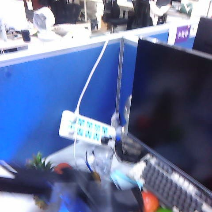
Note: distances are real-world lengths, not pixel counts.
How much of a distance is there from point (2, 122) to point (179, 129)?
1.785 feet

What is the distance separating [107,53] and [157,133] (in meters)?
0.37

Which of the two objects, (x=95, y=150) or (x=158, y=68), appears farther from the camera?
(x=95, y=150)

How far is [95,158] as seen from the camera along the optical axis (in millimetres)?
855

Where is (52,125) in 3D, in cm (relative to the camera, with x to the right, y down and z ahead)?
(-20.9, 7.5, 78.4)

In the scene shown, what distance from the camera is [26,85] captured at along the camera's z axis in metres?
0.64

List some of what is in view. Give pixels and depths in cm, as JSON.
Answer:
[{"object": "blue partition", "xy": [24, 101], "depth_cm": 66.1}]

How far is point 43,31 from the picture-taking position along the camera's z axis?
84.42 inches

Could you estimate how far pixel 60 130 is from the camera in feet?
2.45

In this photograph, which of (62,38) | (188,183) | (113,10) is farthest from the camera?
(113,10)

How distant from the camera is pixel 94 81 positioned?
2.677 feet

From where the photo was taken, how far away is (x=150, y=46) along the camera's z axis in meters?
0.53

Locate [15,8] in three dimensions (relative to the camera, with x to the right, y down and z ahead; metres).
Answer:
(-0.966, -1.041, 2.123)

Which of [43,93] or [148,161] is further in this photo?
[148,161]

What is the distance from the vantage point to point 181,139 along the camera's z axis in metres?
0.56

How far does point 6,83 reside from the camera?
596 mm

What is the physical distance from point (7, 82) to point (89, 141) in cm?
38.0

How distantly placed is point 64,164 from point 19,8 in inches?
78.38
